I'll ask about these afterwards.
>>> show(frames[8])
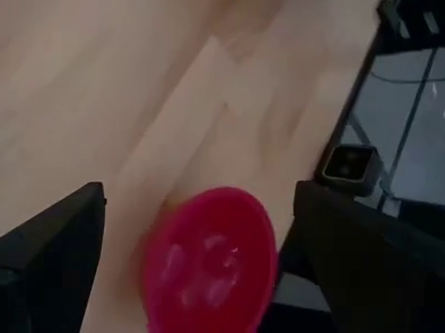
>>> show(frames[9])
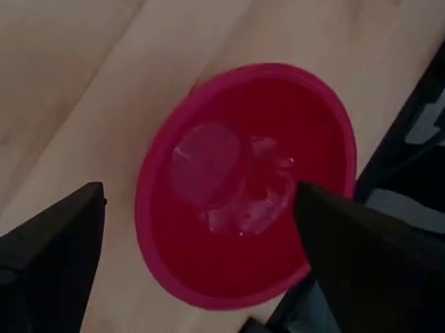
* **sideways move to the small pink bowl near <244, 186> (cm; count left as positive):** -3
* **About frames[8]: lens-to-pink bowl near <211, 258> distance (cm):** 29
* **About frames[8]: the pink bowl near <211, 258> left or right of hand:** right
